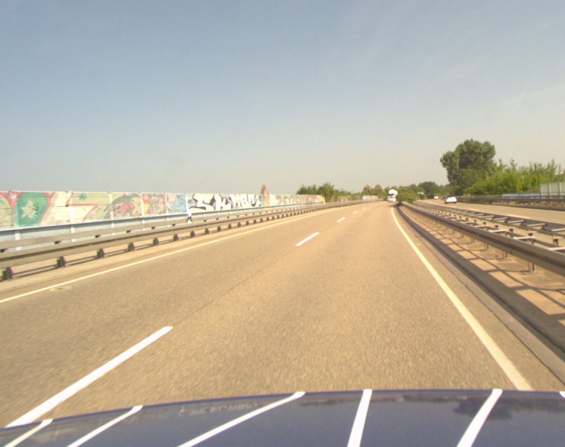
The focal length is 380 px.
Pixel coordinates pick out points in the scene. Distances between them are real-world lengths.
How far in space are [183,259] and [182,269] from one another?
1717 mm

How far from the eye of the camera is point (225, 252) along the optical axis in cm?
1295

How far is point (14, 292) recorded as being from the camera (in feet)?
29.1

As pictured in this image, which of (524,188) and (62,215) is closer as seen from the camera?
(62,215)

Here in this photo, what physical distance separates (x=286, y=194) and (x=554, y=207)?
26.5 metres

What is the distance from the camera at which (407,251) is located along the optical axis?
416 inches

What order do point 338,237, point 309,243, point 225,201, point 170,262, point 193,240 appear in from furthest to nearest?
point 225,201 → point 193,240 → point 338,237 → point 309,243 → point 170,262

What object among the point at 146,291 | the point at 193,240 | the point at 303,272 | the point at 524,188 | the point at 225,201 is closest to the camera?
the point at 146,291

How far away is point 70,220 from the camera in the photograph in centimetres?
1513

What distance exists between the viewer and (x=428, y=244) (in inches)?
457

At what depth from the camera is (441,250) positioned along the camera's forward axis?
33.0 ft

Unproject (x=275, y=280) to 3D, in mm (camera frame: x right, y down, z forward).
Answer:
(-47, 1147, 8157)

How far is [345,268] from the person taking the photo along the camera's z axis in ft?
29.1

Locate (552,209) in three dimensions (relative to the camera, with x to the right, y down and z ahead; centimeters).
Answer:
(1988, -92, 2466)

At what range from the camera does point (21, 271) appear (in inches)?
374

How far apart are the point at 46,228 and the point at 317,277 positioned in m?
10.1

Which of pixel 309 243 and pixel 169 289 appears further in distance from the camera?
pixel 309 243

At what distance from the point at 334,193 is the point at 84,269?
59120 mm

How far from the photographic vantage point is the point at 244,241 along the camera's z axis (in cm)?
1622

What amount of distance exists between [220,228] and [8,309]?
1214 centimetres

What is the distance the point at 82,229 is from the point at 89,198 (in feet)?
3.91

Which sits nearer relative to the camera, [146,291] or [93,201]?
[146,291]

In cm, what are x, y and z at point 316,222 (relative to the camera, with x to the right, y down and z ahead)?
(245, -9, 2539)
